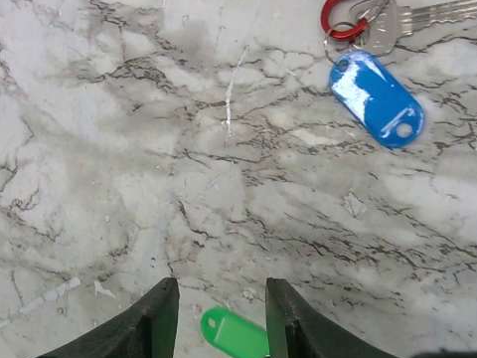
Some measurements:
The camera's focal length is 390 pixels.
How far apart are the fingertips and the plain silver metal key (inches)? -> 5.3 inches
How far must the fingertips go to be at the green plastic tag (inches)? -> 2.6 inches
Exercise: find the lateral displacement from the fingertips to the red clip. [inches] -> 2.2 inches right
